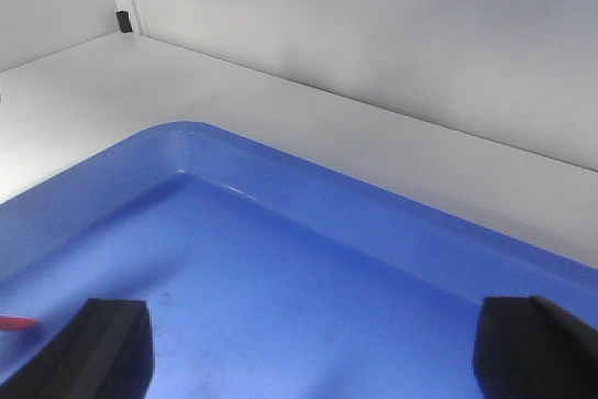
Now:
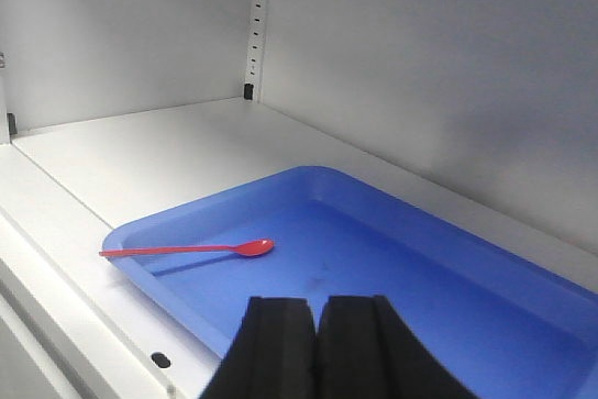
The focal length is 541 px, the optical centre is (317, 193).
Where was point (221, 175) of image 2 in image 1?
[51, 159]
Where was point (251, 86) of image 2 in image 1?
[125, 13]
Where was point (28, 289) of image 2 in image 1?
out of view
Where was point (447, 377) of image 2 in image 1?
on the gripper
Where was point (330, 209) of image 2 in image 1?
[200, 184]
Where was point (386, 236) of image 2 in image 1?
[279, 216]
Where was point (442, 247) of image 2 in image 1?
[358, 224]
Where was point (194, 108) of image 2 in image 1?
[47, 61]
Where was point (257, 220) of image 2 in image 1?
[77, 230]
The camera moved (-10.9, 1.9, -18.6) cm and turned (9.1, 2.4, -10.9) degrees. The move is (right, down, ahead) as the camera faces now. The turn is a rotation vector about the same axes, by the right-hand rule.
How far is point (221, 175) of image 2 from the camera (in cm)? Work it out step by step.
Match in image 1: (51, 159)
Lens distortion: small
Corrected for the turn = (51, 159) rotated by (-9.1, -2.4, 10.9) degrees = (27, 192)
Parallax in x = 27 − 221 = -194 px
Pixels from centre = 27 − 317 = -290 px
Depth = (focal length × move right − pixels from centre × move ahead) ÷ parallax = (541 × (-10.9) − (-290) × (-18.6)) ÷ (-194) = (-5896.9 − 5394) ÷ (-194) = -11290.9 ÷ (-194) = 58.2 cm
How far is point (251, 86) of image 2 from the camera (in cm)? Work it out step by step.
Match in image 1: (125, 13)
Lens distortion: small
Corrected for the turn = (125, 13) rotated by (-9.1, -2.4, 10.9) degrees = (137, 68)
Parallax in x = 137 − 251 = -114 px
Pixels from centre = 137 − 317 = -180 px
Depth = (focal length × move right − pixels from centre × move ahead) ÷ parallax = (541 × (-10.9) − (-180) × (-18.6)) ÷ (-114) = (-5896.9 − 3348) ÷ (-114) = -9244.9 ÷ (-114) = 81.1 cm
